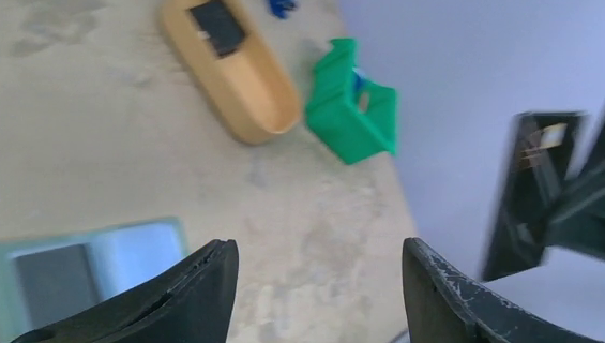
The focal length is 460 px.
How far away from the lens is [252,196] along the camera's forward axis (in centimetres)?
50.9

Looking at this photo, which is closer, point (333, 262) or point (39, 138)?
point (39, 138)

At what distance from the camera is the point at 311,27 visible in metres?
0.75

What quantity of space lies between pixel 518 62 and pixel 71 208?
0.64 m

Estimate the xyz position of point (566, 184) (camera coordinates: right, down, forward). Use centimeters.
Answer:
(14.6, 0.7, 24.0)

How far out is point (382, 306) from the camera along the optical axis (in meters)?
0.63

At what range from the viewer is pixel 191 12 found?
0.49 meters

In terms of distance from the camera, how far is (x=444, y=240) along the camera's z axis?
78.1 cm

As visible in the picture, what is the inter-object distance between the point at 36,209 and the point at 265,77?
0.31 metres

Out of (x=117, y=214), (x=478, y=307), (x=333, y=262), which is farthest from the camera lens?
(x=333, y=262)

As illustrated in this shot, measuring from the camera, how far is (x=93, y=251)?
34.8cm

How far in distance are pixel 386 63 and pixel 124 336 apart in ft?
2.65

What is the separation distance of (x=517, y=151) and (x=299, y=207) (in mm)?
384

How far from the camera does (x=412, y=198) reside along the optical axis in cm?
81.1

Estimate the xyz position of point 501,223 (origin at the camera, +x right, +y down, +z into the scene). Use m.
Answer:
(0.093, 0.024, 0.208)

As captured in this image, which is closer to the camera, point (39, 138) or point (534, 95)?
point (39, 138)

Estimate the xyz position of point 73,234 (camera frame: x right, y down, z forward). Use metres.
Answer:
(-0.167, 0.046, 0.350)

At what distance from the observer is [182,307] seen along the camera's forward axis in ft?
0.32

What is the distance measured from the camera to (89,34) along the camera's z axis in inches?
16.70

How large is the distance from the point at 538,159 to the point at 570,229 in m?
0.06

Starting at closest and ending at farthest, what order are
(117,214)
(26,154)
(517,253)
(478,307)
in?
1. (478,307)
2. (517,253)
3. (26,154)
4. (117,214)

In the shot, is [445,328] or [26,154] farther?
[26,154]

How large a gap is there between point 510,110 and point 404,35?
0.757 ft
